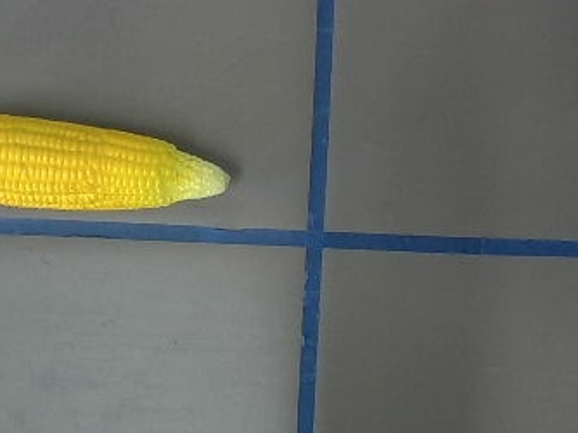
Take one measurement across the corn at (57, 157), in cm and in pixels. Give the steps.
True size ≈ 4.7 cm
Opposite edges: (53, 208), (61, 122)
Apparent size = √((61 - 53)² + (208 - 122)²) = 86 px
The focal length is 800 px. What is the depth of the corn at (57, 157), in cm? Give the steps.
Depth = focal length · true size / apparent size = 800 · 4.7 / 86 = 43.7 cm
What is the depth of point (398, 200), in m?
0.467
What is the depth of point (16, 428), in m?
0.476
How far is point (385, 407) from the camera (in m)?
0.473
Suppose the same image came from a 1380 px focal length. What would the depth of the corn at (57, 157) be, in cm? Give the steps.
Depth = focal length · true size / apparent size = 1380 · 4.7 / 86 = 75.4 cm
